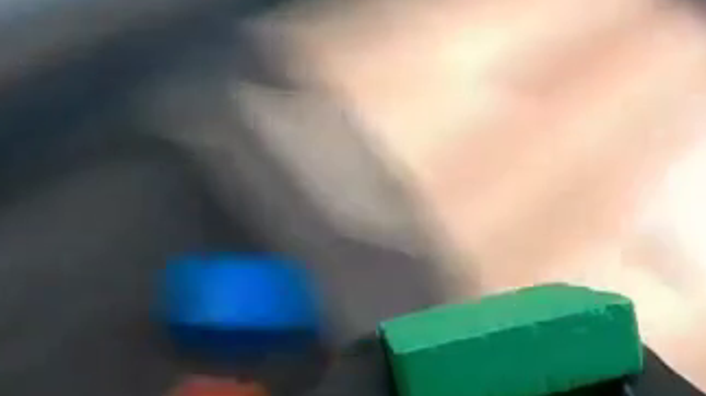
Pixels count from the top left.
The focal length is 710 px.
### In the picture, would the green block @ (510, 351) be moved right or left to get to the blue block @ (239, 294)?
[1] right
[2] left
2

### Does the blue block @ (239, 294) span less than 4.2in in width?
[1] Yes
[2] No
1

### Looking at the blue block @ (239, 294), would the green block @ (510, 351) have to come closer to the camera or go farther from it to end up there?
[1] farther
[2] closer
1

